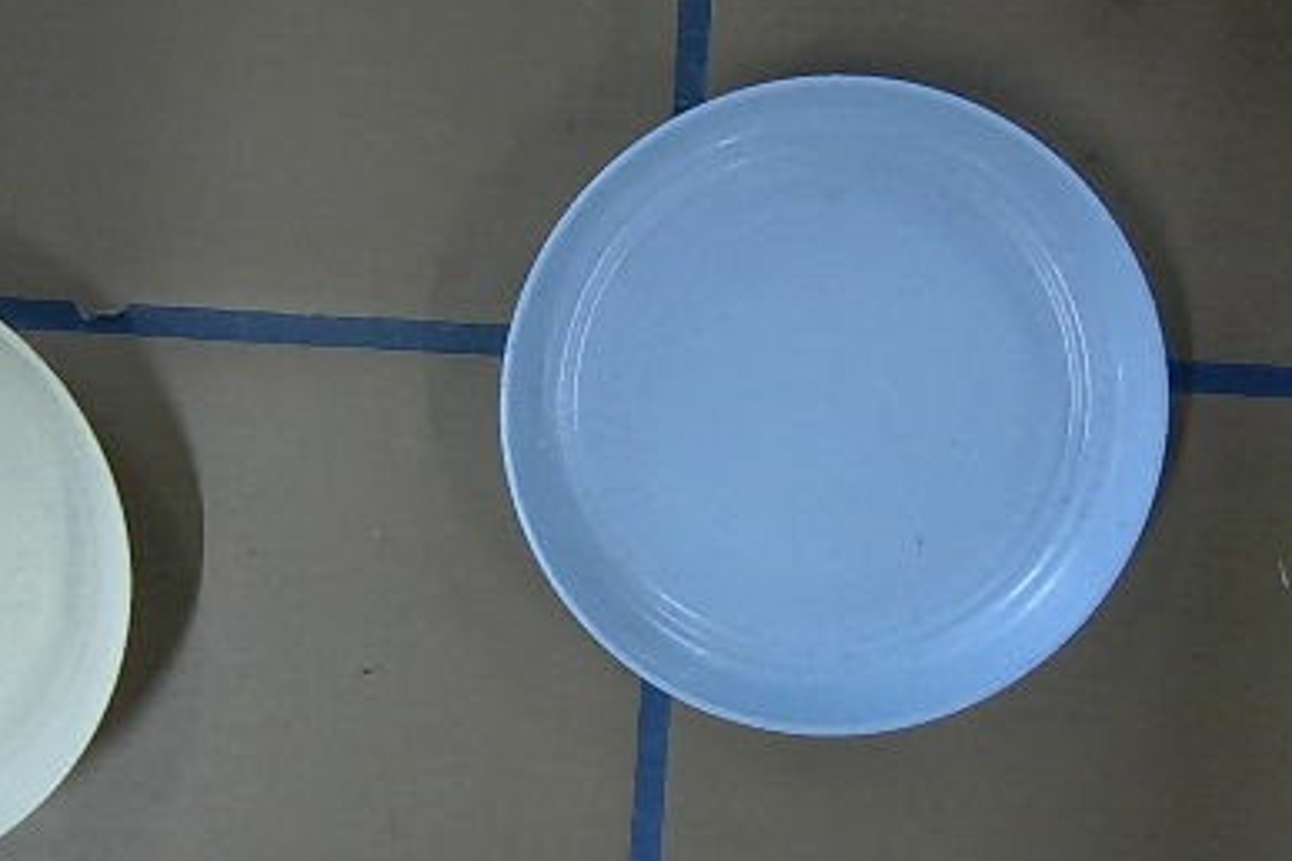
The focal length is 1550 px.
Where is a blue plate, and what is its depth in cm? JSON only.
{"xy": [832, 365], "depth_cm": 48.7}
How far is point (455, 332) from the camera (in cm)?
49.3
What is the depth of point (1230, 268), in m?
0.486
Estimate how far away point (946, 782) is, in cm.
50.2
